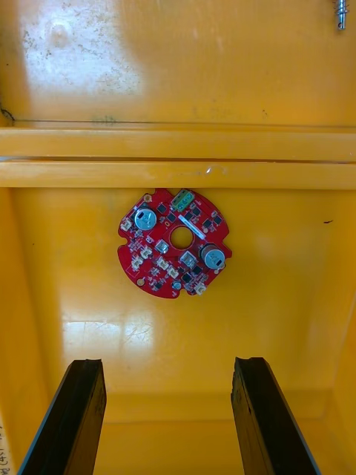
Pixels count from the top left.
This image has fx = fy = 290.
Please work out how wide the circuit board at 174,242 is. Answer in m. 0.091 m
